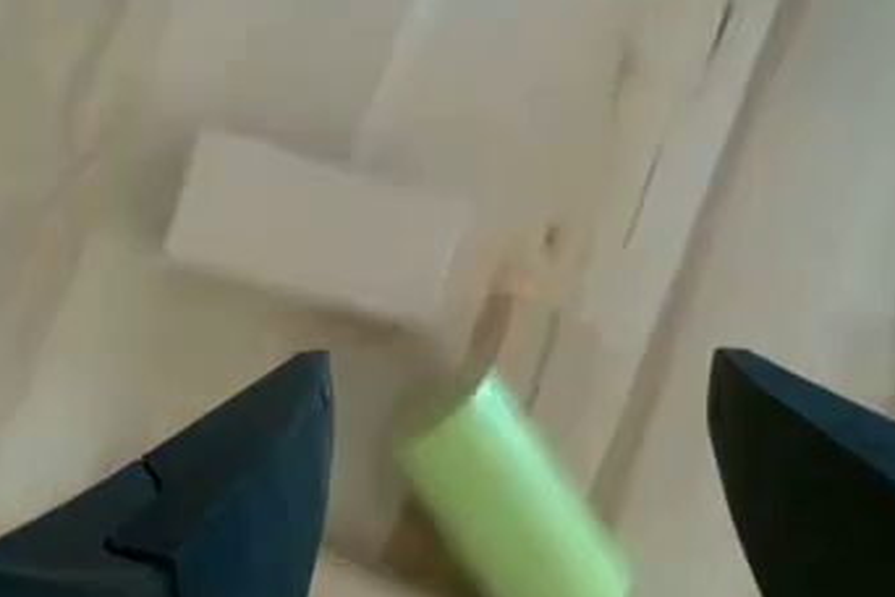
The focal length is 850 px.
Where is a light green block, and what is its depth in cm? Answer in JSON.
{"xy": [506, 509], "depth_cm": 18.2}
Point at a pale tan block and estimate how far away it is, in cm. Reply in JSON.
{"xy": [291, 226], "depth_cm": 18.4}
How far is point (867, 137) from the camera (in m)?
0.229
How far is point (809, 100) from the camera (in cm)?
22.5
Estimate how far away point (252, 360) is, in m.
0.198
